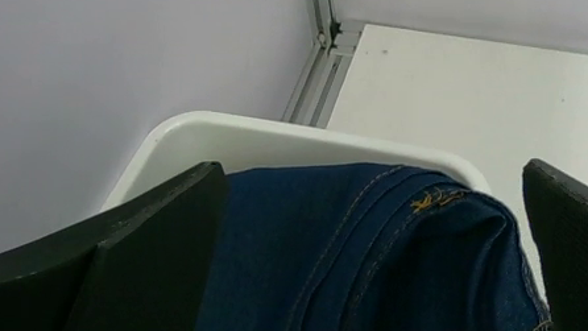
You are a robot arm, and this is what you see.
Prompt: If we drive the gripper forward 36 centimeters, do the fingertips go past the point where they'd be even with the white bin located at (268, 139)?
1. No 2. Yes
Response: 2. Yes

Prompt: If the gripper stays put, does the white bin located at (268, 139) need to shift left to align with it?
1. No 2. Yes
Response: 1. No

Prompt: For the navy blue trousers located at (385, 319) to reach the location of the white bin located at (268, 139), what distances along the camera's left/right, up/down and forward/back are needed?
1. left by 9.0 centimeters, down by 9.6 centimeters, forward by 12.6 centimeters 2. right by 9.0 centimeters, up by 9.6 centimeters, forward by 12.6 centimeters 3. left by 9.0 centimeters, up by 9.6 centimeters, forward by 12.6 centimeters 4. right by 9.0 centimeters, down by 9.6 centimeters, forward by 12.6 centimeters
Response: 3. left by 9.0 centimeters, up by 9.6 centimeters, forward by 12.6 centimeters

